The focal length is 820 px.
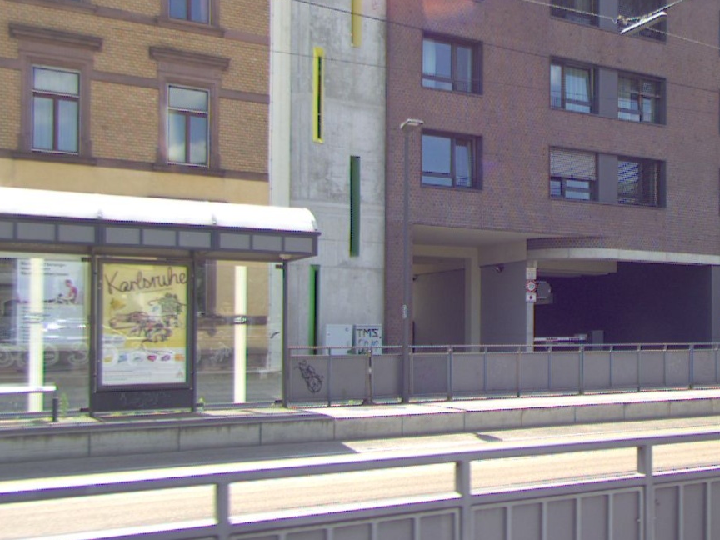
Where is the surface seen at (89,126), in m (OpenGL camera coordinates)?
(-6.53, 3.41, -22.53)

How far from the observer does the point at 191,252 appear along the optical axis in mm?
13088

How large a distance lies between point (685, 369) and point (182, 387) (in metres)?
10.0

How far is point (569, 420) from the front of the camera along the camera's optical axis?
41.1ft

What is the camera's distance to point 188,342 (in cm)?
1323

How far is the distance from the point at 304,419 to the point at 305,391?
91.7 inches

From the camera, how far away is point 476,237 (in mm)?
30170

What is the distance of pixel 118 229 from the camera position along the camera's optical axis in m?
11.4

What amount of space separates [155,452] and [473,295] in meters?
22.7

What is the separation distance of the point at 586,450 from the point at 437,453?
6.07 ft

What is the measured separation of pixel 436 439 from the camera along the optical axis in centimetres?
1136

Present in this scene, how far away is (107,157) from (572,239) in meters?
14.3

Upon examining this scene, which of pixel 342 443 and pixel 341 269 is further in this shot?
pixel 341 269

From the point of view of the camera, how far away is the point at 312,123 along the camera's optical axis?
24.6 metres

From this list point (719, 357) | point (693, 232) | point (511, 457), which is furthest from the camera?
point (693, 232)

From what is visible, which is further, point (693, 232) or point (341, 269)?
point (693, 232)

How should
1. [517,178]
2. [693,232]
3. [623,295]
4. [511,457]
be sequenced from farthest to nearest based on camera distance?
[623,295] > [693,232] > [517,178] > [511,457]

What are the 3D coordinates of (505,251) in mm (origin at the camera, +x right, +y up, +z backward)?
(5341, 692, -29916)

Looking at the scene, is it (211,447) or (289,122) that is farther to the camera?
(289,122)

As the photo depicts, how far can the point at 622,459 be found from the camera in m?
9.07

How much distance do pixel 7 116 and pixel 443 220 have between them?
11.5 meters

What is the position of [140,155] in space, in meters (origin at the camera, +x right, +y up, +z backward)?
(-5.44, 2.79, -22.86)

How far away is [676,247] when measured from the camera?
28263 mm
